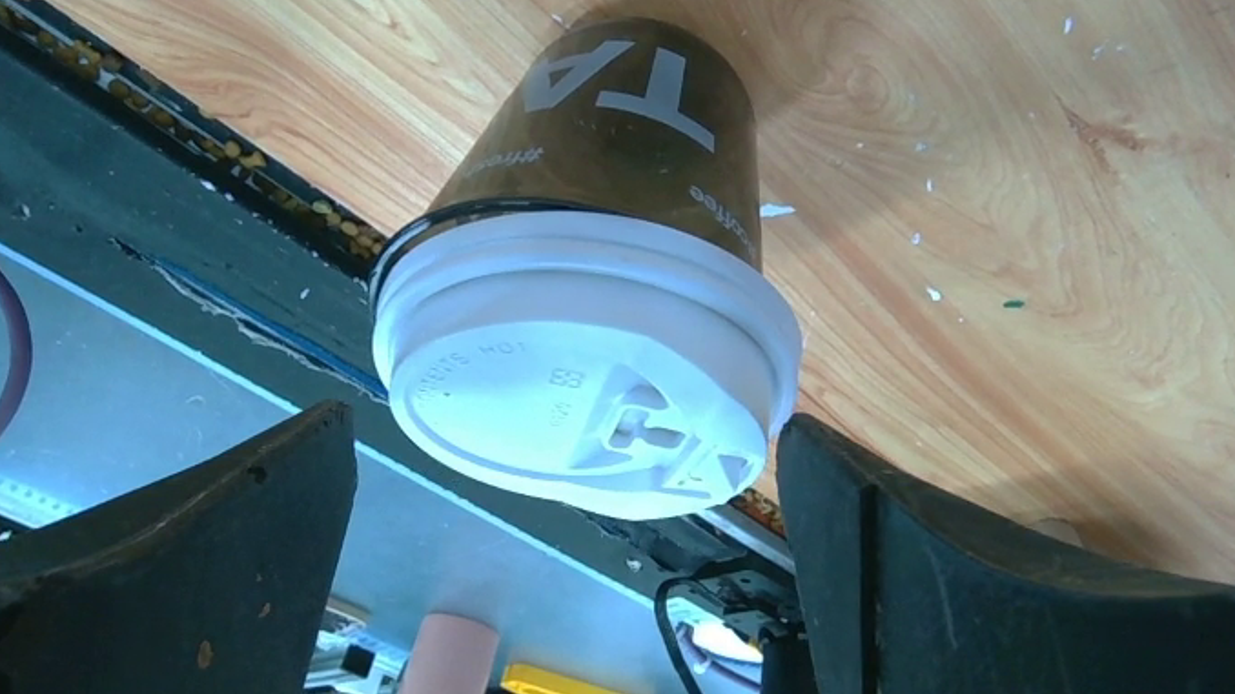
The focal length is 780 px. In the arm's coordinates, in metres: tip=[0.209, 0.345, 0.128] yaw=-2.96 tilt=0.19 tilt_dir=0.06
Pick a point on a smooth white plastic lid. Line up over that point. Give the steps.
Smooth white plastic lid: pixel (589, 343)
Spot straight below the gripper: (570, 393)
Gap right in the picture: about 0.004 m
Gap up in the picture: about 0.019 m
Picture right, in the arm's axes = (cos(yaw), sin(yaw)) = (cos(-2.96), sin(-2.96)) = (-0.984, -0.181)
Picture up, in the arm's axes = (-sin(yaw), cos(yaw)) = (0.181, -0.984)
Move = gap right * picture right + gap up * picture up = 0.004 * (-0.984, -0.181) + 0.019 * (0.181, -0.984) = (0.000, -0.019) m
New position = tip + move = (0.209, 0.345) + (0.000, -0.019) = (0.209, 0.326) m
Length of the move = sqrt(0.000^2 + (-0.019)^2) = 0.019 m
Already lined up (within 0.02 m)? 0.019 < 0.02, so yes
